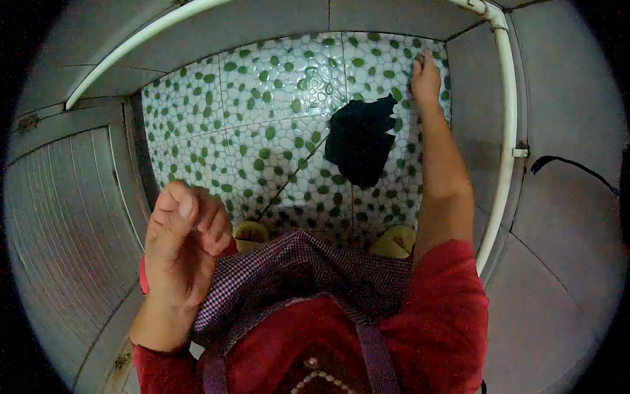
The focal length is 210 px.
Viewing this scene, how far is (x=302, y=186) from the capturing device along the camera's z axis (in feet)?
1.724

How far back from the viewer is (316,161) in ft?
1.639

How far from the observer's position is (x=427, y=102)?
1.088 ft

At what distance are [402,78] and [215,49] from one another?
483 mm

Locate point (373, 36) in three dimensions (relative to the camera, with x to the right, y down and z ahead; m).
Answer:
(0.139, -0.385, 0.371)

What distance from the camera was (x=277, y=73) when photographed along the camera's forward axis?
421 millimetres

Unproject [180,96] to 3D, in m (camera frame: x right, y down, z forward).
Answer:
(-0.385, -0.284, 0.446)

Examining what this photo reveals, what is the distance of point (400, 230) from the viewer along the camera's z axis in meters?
0.553

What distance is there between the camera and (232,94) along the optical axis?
17.52 inches

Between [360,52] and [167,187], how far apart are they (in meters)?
0.472

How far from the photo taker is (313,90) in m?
0.435

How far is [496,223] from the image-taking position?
9.46 inches

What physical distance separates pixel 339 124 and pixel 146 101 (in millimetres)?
623

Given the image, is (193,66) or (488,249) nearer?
(488,249)

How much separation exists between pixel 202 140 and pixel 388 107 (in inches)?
19.02

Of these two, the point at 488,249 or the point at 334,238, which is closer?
the point at 488,249

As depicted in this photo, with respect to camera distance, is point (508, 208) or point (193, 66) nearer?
point (508, 208)

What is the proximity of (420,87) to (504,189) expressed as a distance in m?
0.259

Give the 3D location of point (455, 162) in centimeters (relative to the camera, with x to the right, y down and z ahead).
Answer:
(22.7, -5.6, 27.7)

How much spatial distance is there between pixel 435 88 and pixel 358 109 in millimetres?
186

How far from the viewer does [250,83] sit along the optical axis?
1.417 feet
